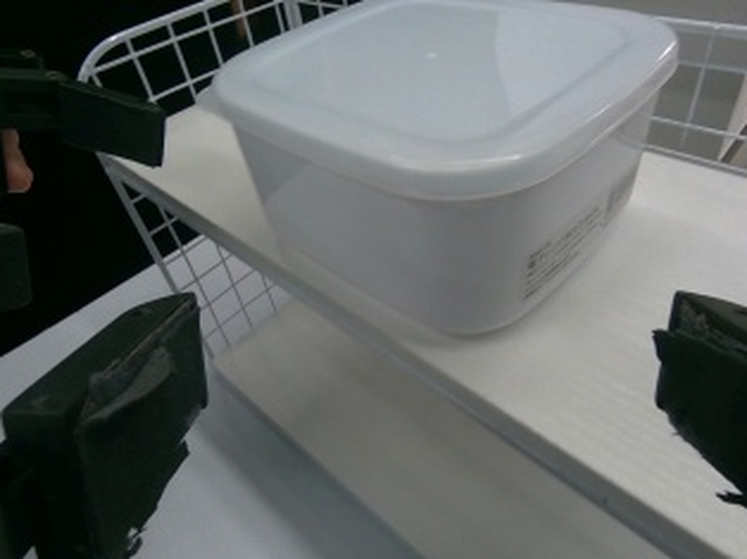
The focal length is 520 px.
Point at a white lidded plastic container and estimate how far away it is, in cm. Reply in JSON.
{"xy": [443, 155], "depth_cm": 12.1}
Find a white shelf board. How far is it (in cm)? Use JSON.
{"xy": [743, 239], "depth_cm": 17.8}
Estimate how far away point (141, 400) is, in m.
0.070
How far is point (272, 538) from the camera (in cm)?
32.4
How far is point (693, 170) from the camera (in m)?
0.211
